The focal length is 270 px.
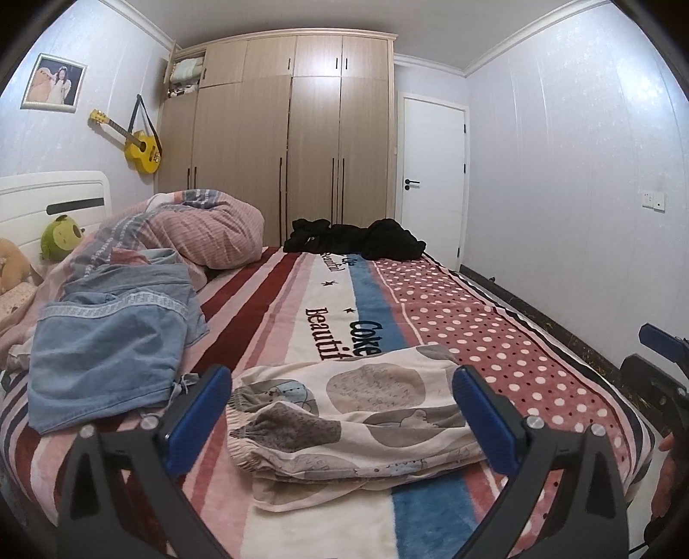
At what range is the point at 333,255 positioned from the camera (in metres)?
1.144

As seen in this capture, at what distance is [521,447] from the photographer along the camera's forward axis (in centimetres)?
5.5

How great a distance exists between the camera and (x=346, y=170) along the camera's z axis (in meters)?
1.979

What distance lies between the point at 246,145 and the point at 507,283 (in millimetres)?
2546

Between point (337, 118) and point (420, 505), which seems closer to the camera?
point (420, 505)

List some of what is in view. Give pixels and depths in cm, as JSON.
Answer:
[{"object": "striped bedspread", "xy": [302, 301], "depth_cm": 67.0}, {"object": "black garment", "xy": [358, 239], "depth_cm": 117.2}, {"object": "bunched duvet", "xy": [203, 232], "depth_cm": 74.3}]

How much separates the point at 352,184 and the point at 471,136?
1.654 m

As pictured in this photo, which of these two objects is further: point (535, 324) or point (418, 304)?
point (535, 324)

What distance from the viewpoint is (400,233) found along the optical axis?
3.562 feet

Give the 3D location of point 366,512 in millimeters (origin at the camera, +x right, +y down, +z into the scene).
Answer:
(22, 207, 179)

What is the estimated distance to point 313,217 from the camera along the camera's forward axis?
2088mm

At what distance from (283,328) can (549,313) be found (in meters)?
1.927

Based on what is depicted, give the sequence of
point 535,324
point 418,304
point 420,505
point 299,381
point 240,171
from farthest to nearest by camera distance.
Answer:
point 240,171, point 535,324, point 418,304, point 299,381, point 420,505

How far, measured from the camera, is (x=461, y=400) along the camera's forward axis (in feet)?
0.321

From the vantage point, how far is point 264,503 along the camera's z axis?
0.577 ft

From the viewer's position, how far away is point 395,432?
0.709ft

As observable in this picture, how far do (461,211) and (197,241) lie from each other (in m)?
2.803

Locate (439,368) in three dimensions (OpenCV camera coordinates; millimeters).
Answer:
(122, 100, 310)
